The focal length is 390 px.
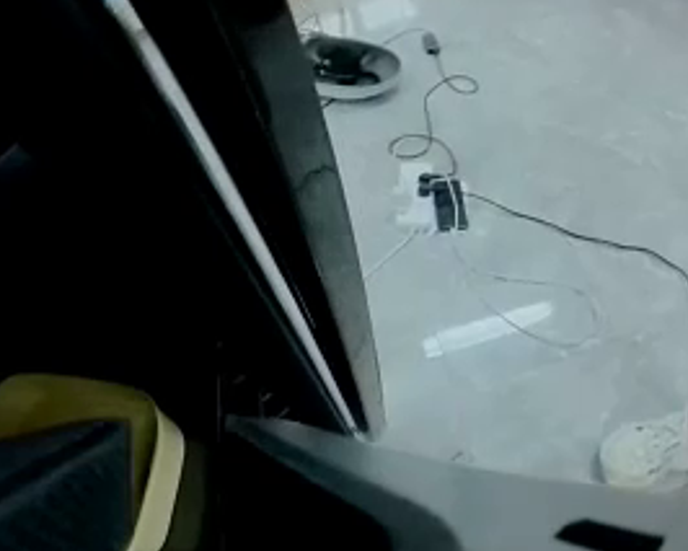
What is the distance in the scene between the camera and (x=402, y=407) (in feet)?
3.13

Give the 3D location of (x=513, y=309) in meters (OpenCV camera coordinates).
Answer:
(0.420, 0.085, 1.037)

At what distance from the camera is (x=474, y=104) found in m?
1.41

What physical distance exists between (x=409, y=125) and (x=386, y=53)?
0.39 m

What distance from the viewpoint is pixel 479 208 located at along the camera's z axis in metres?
1.19

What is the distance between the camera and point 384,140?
1.38 meters

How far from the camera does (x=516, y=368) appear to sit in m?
0.97

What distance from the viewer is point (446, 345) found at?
1.01 metres

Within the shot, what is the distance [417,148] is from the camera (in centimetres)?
134.1

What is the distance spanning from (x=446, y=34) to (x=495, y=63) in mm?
295

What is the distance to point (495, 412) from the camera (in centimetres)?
92.4

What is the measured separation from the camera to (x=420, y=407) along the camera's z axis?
951mm

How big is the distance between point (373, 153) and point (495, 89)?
0.54m

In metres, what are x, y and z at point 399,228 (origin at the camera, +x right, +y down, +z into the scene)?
(0.162, -0.132, 1.195)

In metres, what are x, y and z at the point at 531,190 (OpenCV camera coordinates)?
(0.558, -0.232, 1.197)

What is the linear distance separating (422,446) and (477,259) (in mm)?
488
